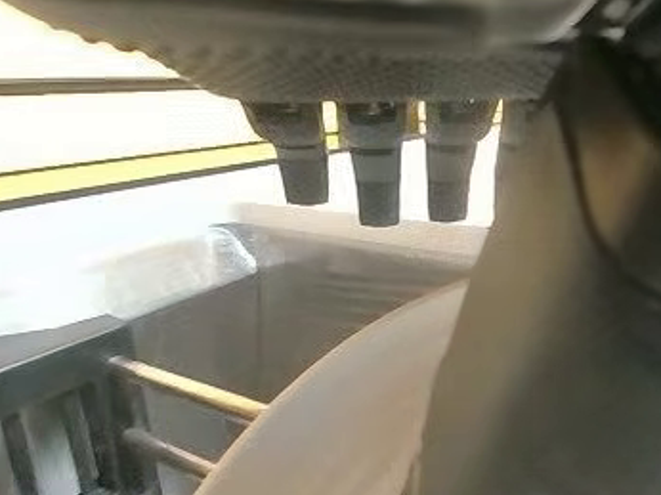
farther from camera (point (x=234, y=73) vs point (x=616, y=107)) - Point (x=234, y=73).
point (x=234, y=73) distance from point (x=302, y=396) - 0.080 meters.
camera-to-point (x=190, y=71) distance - 0.077 meters.
